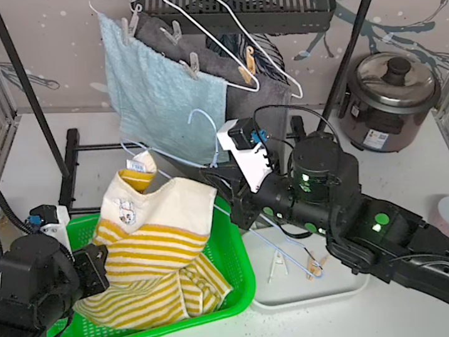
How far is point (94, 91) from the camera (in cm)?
123.8
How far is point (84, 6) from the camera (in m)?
0.868
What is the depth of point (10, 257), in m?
0.529
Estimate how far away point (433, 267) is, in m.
0.476
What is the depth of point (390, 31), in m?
1.119
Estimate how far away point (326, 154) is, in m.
0.514
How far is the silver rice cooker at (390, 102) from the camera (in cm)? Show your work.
Opposite edges: (382, 153), (397, 51)
True size ≈ 23.7 cm
Size in the image = √((397 − 382)² + (153 − 51)²) = 103 px
Focal length ≈ 460 px
Distance from the camera = focal length × true size ÷ size in the image = 460 × 23.7 ÷ 103 = 105.8 cm
